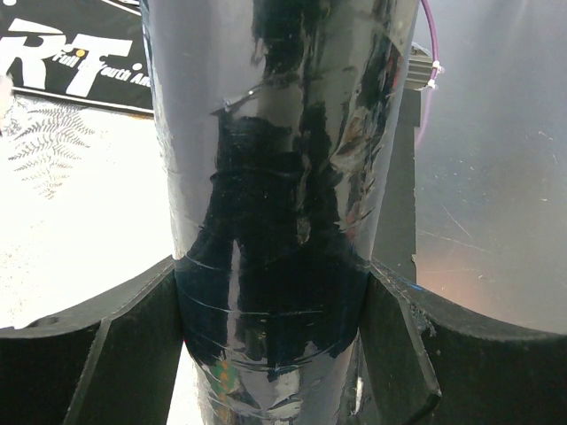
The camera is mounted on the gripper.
> Give the 3D distance separating the point at (367, 120) and the point at (446, 16). (in m) A rough figure will do.
approx. 0.62 m
> What's the distance from my viewpoint to the point at (469, 187), in m? A rough figure will do.
approx. 0.43 m
> how far away is the point at (210, 343) from the point at (341, 202)
(in m) A rough figure will do.
approx. 0.06 m
> Please give distance of the point at (499, 257) from the point at (469, 187). (in m) A rough figure will do.
approx. 0.09 m
> What's the z-distance of the point at (337, 156) from the camera, in m? A rough figure will do.
approx. 0.08 m
